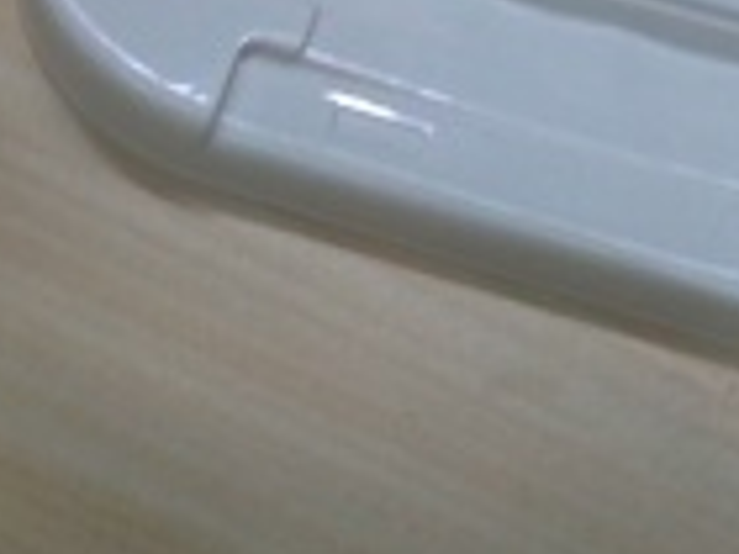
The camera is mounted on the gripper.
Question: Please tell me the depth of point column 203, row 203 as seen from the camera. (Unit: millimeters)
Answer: 148 millimeters

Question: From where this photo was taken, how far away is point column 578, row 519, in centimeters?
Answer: 14.0 centimeters

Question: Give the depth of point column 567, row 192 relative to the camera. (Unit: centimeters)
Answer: 14.5 centimeters

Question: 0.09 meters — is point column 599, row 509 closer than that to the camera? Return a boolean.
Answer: false

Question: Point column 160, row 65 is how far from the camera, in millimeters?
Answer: 141 millimeters

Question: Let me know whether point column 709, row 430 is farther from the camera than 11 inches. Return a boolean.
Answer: false

